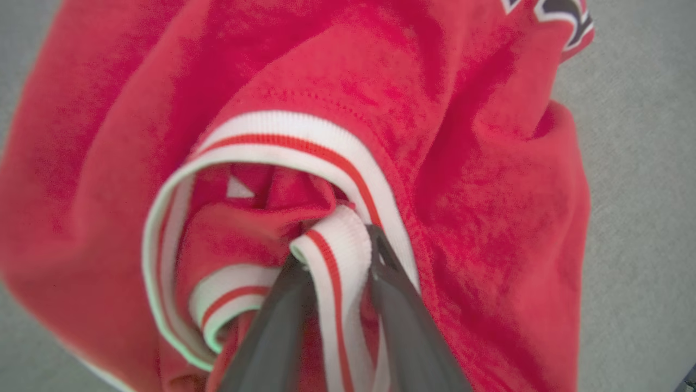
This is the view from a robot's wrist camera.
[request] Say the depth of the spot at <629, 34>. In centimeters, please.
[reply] Roughly 17.4 cm.
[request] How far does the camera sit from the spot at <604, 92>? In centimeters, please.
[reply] Somewhere near 16.0 cm.
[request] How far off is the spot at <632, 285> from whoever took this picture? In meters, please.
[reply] 0.145 m.
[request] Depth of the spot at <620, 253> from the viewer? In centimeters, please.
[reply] Roughly 14.6 cm from the viewpoint.
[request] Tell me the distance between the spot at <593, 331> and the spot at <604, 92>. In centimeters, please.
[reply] I'd say 14.4 cm.
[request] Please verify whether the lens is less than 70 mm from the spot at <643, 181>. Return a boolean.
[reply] False
